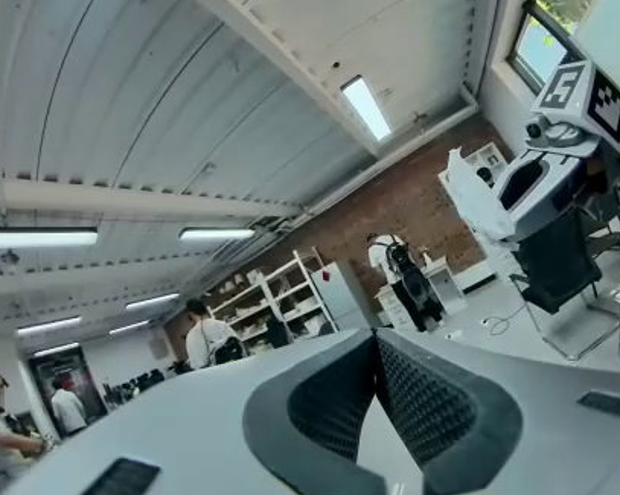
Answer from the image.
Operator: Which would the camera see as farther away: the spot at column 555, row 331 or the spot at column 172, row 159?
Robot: The spot at column 172, row 159 is the more distant one.
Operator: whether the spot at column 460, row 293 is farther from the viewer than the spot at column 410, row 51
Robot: Yes
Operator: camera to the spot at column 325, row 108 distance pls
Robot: The camera is 2.78 metres from the spot at column 325, row 108.
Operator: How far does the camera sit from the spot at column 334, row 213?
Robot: Approximately 5.88 metres.
